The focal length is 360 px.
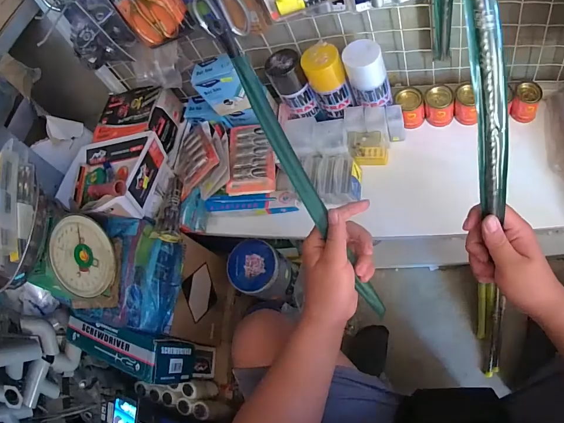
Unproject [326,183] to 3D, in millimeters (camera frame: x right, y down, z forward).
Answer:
(78, -49, 631)

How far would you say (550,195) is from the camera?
51.3 cm

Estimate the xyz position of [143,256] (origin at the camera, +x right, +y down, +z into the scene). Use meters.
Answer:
(-0.259, 0.088, 0.635)

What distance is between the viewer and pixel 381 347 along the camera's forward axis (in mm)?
850

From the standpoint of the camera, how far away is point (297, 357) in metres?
0.403

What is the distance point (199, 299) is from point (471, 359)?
25.84 inches

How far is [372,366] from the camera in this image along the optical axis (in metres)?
0.836

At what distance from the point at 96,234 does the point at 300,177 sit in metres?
0.420

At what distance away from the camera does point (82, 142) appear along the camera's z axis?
0.746m

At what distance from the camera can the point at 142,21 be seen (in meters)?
0.522

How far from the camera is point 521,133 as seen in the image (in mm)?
565

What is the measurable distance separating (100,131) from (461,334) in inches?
38.84

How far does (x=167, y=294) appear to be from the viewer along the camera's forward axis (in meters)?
0.662

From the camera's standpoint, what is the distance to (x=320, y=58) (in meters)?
0.538

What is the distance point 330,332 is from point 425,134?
432 millimetres

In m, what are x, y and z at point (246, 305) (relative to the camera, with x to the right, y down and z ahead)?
(-0.093, 0.229, 0.867)
